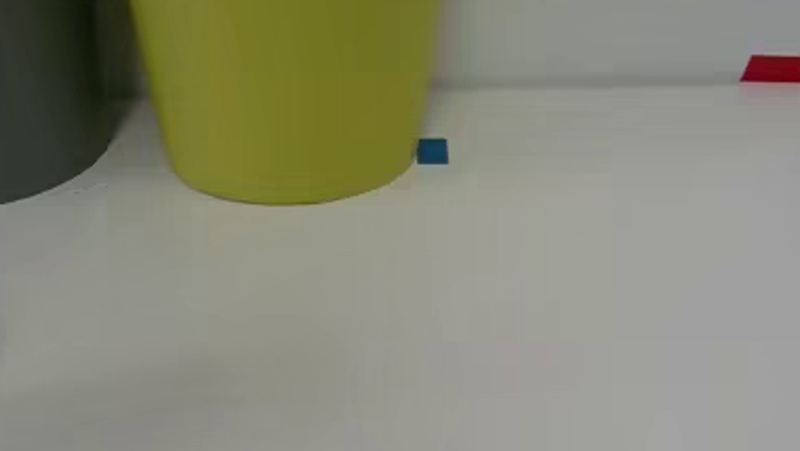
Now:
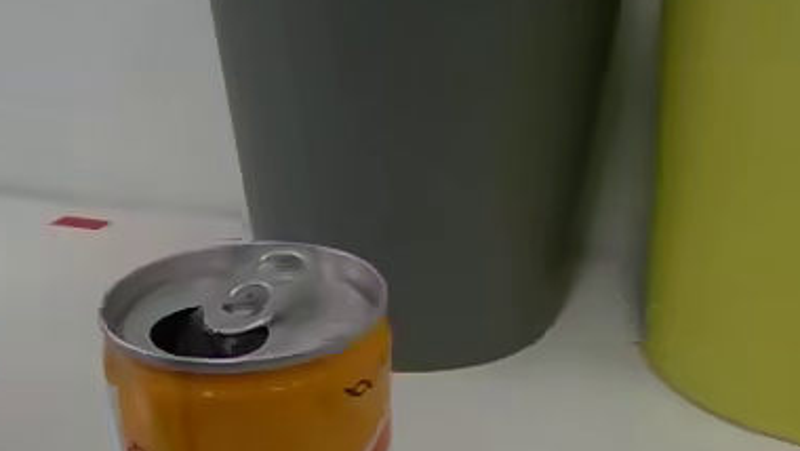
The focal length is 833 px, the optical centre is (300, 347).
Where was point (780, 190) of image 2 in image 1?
[194, 24]
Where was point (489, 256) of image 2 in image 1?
[21, 102]
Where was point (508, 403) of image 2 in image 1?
[62, 216]
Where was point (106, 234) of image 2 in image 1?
out of view
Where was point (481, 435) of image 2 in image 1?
[38, 241]
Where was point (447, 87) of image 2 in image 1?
out of view
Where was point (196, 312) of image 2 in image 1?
out of view
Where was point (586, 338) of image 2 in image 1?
[128, 159]
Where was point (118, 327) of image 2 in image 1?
out of view
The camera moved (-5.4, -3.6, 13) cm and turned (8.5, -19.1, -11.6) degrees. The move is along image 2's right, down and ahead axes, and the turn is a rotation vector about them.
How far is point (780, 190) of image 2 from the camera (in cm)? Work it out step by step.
Match in image 1: (194, 24)
Lens distortion: small
With the camera's turn undone = (194, 24) rotated by (-8.5, 19.1, 11.6) degrees = (526, 167)
Shift in x = 526 - 780 = -254 px
Pixels from centre = 526 - 300 = 226 px
Depth = (focal length * move right - pixels from centre * move ahead) / shift = (833 * (-5.4) - 226 * 13) / (-254) = (-4498.2 - 2938) / (-254) = -7436.2 / (-254) = 29.3 cm
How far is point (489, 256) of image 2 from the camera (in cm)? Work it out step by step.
Match in image 1: (21, 102)
Lens distortion: small
With the camera's turn undone = (21, 102) rotated by (-8.5, 19.1, 11.6) degrees = (349, 220)
Shift in x = 349 - 489 = -140 px
Pixels from centre = 349 - 300 = 49 px
Depth = (focal length * move right - pixels from centre * move ahead) / shift = (833 * (-5.4) - 49 * 13) / (-140) = (-4498.2 - 637) / (-140) = -5135.2 / (-140) = 36.7 cm
